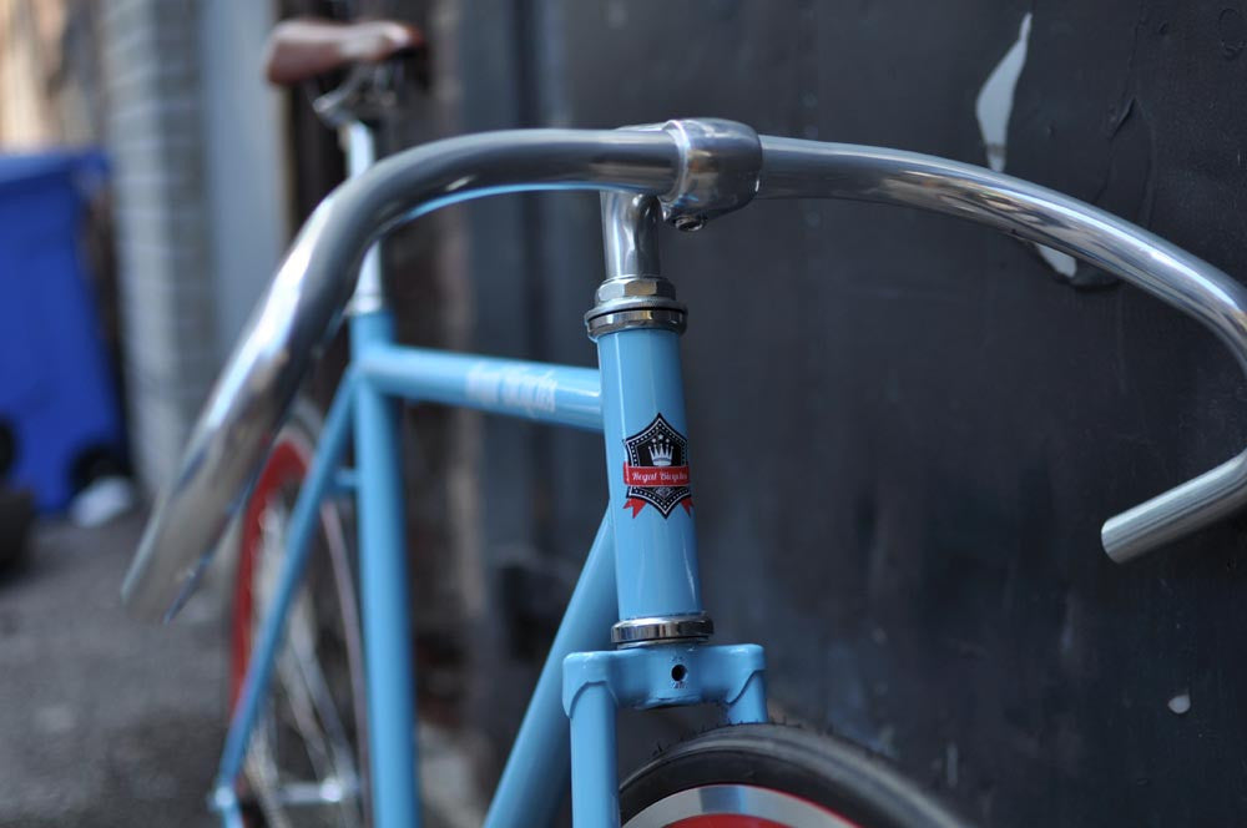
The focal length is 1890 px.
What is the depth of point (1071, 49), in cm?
156.6
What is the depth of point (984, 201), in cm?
122.6
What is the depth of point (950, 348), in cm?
176.2
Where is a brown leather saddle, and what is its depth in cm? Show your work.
Position in the image: (334, 46)
Opposite edges: (266, 57), (423, 34)
Apparent span = √((423 − 266)² + (57 − 34)²) = 159 px
Actual span ≈ 18.0 cm
Distance from the camera = focal length × actual span / apparent span = 1890 × 18.0 / 159 = 214.0 cm
